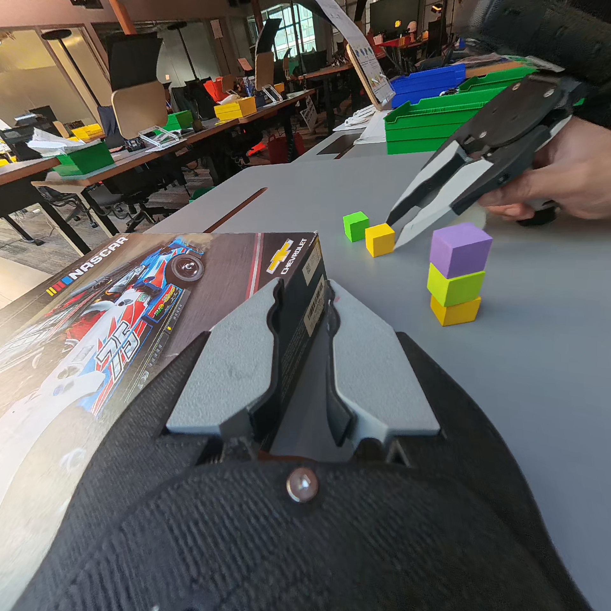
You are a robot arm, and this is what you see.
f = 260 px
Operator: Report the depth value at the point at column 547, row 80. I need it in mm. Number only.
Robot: 188
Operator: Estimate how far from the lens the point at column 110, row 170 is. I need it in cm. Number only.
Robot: 131.8
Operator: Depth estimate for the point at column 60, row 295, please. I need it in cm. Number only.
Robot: 23.2
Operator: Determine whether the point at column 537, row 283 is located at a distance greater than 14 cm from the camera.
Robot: Yes.
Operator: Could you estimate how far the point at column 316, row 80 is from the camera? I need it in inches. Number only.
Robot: 149.7
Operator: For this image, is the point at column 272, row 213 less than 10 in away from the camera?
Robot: No.
